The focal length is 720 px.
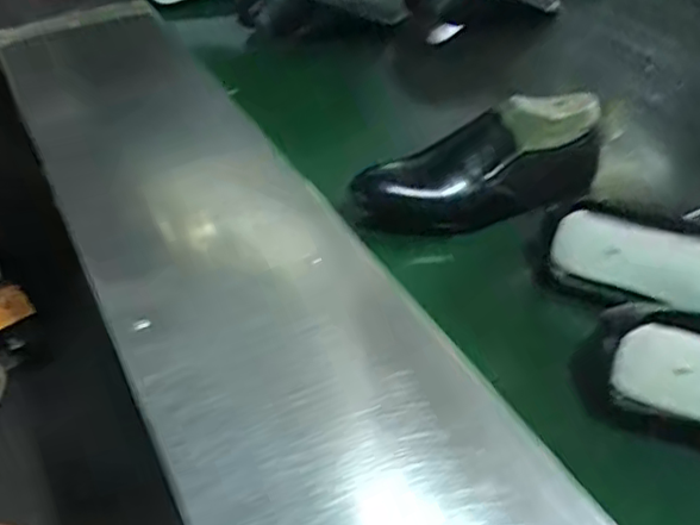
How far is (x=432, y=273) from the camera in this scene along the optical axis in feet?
2.418

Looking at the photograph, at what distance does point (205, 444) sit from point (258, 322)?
4.87 inches

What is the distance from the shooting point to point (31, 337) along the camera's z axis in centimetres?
145.3

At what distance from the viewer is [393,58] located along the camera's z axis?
3.956ft

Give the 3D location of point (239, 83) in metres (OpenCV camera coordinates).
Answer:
(-0.175, -0.284, 1.139)

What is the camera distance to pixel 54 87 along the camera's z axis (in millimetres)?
1014

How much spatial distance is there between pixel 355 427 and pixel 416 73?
0.882 metres

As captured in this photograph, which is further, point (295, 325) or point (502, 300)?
point (502, 300)

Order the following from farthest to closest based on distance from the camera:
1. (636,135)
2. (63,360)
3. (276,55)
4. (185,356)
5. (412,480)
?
(636,135) > (63,360) > (276,55) > (185,356) > (412,480)

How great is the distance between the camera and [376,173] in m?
0.704

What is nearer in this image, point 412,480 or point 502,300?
point 412,480

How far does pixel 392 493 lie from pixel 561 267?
27.6 centimetres

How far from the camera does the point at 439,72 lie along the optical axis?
49.15 inches

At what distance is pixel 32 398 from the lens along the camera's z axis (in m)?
1.524

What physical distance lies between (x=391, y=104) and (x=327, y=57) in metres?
0.191

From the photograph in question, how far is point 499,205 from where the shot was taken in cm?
71.2

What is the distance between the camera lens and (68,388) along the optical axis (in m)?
1.528

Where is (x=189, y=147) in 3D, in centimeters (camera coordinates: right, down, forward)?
(-27.6, -19.9, 123.7)

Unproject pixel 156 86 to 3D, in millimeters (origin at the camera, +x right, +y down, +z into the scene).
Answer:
(-290, -264, 1072)

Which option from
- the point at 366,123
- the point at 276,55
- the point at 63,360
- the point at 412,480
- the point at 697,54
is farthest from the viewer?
the point at 697,54

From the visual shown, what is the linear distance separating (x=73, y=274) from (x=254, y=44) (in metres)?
0.608

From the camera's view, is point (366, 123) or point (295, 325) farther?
point (366, 123)

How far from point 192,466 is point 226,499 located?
0.034 m
